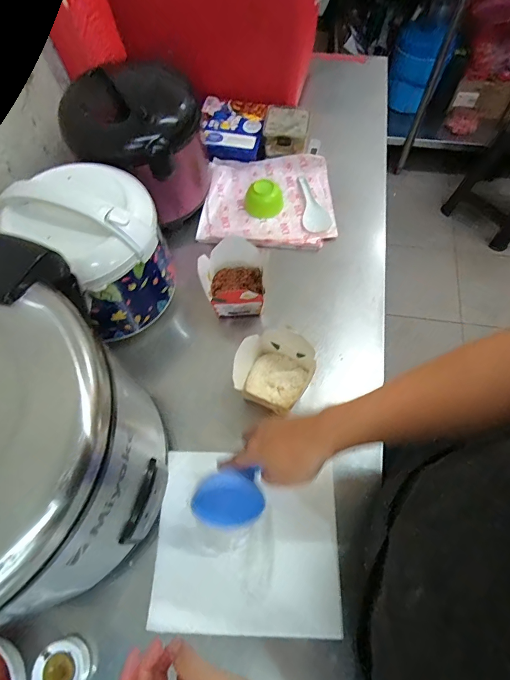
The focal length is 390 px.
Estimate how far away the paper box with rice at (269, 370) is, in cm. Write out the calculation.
Edge pixels: (279, 328), (279, 414)
Physical span across the view ≈ 15.4 cm
Span in pixels = 414 − 328 = 86 px
Depth = focal length × physical span / span in pixels = 390 × 15.4 / 86 = 69.8 cm
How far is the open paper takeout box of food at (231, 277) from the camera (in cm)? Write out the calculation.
Edge pixels: (231, 236), (231, 317)
Physical span across the view ≈ 15.6 cm
Span in pixels = 317 − 236 = 81 px
Depth = focal length × physical span / span in pixels = 390 × 15.6 / 81 = 75.1 cm
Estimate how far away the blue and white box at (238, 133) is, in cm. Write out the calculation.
Edge pixels: (201, 128), (262, 128)
Physical span across the view ≈ 15.1 cm
Span in pixels = 262 − 201 = 61 px
Depth = focal length × physical span / span in pixels = 390 × 15.1 / 61 = 96.5 cm
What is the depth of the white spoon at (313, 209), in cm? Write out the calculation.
Edge pixels: (297, 178), (330, 228)
Physical span across the view ≈ 13.6 cm
Span in pixels = √((330 − 297)² + (228 − 178)²) = 60 px
Depth = focal length × physical span / span in pixels = 390 × 13.6 / 60 = 88.4 cm
